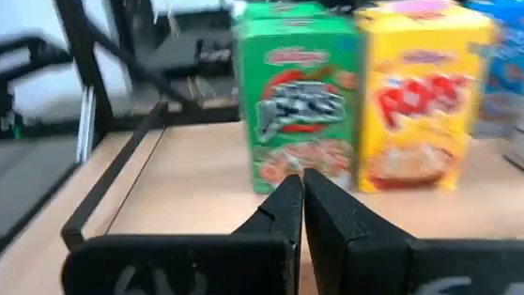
depth of the blue cereal box at 519,8 -> 24.8 cm
Please tell me how long the green cereal box at 297,53 is. -> 10.8 cm
The green cereal box at 297,53 width? -> 7.6 cm
